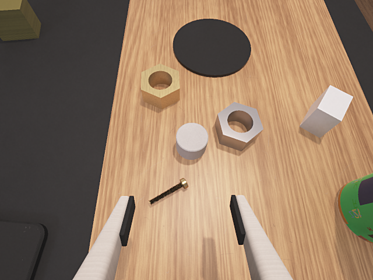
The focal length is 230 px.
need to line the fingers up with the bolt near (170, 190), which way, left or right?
left
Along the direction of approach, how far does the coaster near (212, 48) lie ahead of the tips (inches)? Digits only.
7.7
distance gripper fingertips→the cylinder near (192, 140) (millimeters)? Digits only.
74
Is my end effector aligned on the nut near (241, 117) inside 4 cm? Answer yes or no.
no
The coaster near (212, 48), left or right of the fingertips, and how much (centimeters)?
right by 3.6
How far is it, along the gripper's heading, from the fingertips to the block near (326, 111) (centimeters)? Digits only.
8.9
